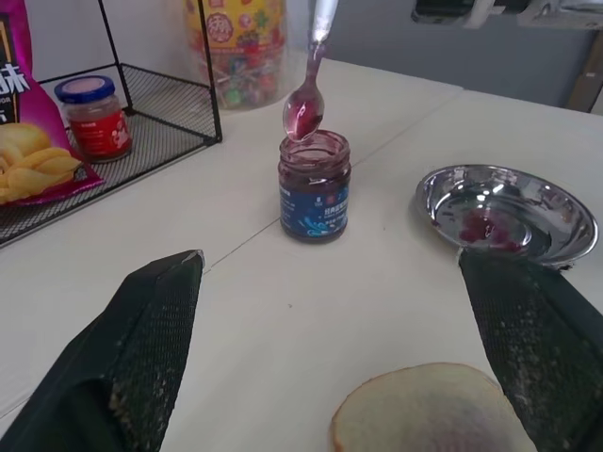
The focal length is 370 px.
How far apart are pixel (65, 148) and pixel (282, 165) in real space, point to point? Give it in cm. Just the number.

21.4

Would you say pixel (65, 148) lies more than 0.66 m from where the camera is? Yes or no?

No.

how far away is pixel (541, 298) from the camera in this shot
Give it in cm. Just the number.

6.7

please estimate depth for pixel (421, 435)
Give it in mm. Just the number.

180

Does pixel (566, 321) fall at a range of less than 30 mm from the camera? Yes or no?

No.

